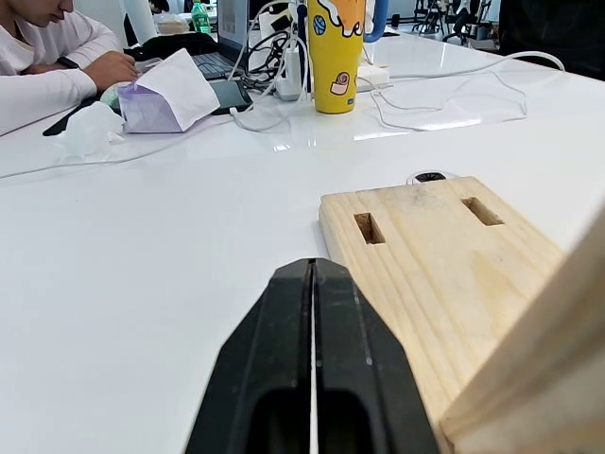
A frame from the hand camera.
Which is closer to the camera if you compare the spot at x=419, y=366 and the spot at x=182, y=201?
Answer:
The spot at x=419, y=366
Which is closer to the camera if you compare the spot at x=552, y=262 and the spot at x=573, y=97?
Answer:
The spot at x=552, y=262
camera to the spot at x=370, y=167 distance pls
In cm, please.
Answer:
32.7 centimeters
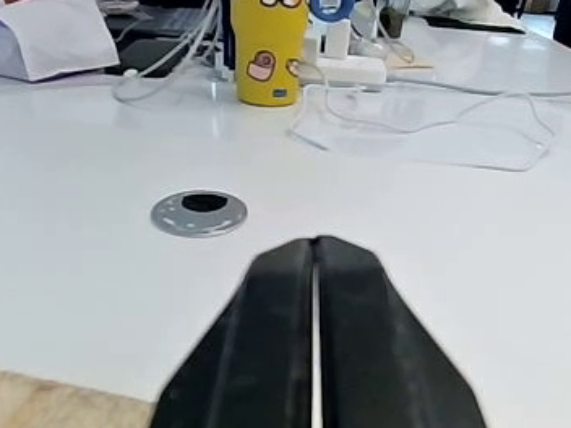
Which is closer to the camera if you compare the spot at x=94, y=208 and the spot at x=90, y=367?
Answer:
The spot at x=90, y=367
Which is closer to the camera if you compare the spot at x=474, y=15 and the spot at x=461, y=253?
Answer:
The spot at x=461, y=253
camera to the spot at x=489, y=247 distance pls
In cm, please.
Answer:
29.4 centimeters
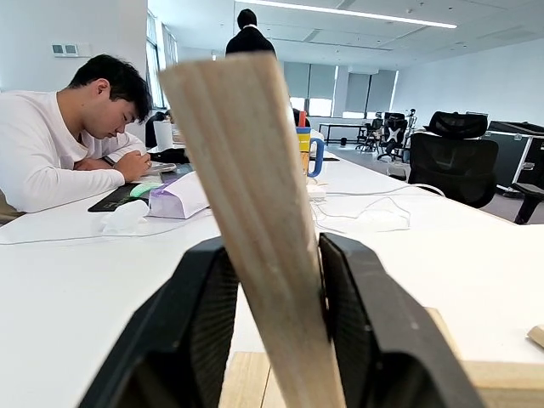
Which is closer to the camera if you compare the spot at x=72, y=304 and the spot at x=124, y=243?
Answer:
The spot at x=72, y=304
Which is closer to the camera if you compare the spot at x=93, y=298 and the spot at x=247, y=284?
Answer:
The spot at x=247, y=284
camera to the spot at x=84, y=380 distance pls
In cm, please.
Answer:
23.2 centimeters
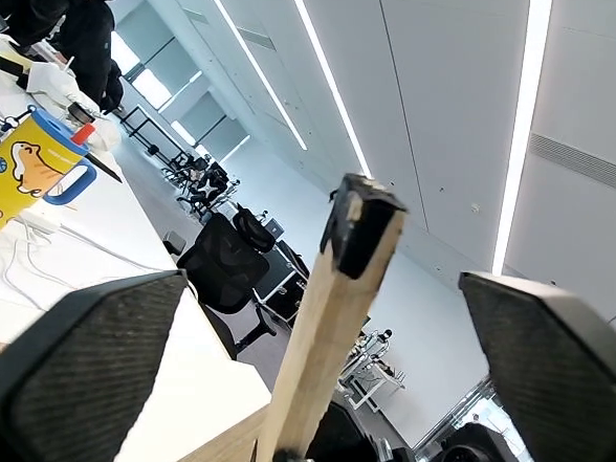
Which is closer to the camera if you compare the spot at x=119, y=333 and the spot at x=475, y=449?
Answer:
The spot at x=119, y=333
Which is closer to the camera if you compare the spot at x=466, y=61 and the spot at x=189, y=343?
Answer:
The spot at x=189, y=343
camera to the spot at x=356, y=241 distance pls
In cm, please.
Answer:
7.2 centimeters
